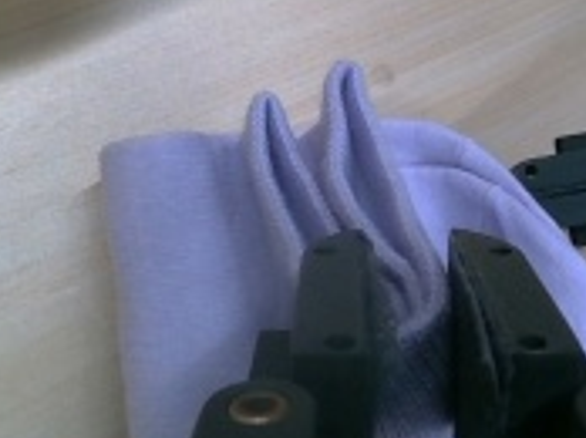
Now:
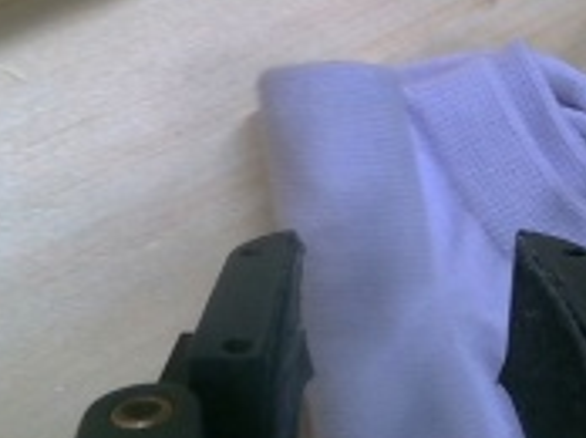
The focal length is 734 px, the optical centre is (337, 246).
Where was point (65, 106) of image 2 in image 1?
out of view
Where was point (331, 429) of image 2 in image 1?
out of view
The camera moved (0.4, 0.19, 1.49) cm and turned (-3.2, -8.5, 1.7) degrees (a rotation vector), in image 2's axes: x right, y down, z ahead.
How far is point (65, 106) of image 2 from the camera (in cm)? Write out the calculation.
Match in image 1: out of view, so can't triangulate
Depth by eye: about 13.6 cm
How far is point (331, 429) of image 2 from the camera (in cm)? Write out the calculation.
Match in image 1: out of view, so can't triangulate
Depth by eye: about 10.7 cm
